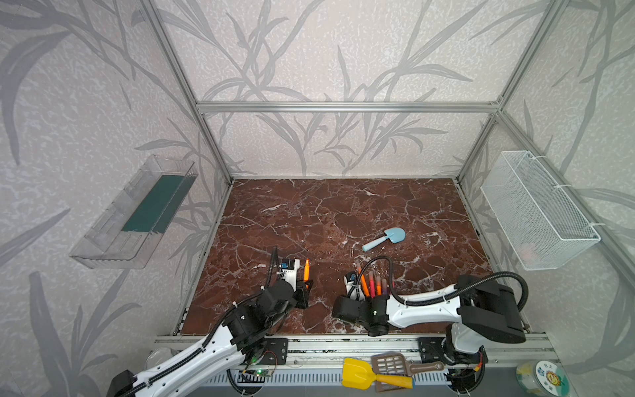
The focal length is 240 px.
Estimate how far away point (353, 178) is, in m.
1.254
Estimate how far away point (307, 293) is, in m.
0.753
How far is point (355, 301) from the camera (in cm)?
63.9
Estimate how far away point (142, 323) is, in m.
0.729
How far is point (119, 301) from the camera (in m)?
0.651
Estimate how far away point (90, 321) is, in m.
0.570
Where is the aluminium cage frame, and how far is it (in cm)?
(352, 343), 78.1 cm
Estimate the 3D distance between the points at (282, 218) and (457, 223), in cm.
77.1
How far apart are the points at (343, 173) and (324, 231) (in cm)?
36.6
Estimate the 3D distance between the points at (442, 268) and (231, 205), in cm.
94.5
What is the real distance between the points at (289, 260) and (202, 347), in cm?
27.6
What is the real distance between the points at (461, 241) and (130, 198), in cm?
116.1
